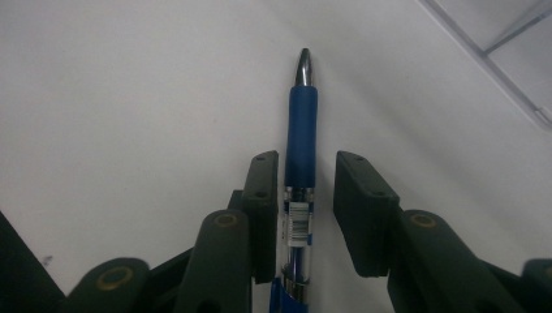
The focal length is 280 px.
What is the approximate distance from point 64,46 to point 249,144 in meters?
0.097

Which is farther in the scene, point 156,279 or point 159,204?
point 159,204

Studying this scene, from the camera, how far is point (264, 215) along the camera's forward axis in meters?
0.070

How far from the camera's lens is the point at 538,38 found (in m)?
0.114

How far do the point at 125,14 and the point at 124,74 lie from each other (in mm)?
28

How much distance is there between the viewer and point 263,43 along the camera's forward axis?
12.2 centimetres

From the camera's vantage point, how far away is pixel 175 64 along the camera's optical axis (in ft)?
0.406

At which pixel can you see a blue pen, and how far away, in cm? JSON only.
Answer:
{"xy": [300, 131], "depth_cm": 10.9}

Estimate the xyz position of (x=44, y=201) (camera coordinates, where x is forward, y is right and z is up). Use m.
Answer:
(0.124, -0.102, -0.020)

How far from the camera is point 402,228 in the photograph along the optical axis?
0.216ft

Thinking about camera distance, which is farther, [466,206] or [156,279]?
[466,206]

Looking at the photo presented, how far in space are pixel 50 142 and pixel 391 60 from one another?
15.3 centimetres

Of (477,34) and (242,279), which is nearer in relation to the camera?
(242,279)

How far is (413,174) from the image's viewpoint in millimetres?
114

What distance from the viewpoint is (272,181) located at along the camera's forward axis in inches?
3.10

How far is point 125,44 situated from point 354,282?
0.141m

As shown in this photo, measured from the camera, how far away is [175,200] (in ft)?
0.394

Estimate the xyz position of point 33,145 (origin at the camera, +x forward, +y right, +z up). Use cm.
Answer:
(12.6, -10.9, 0.5)
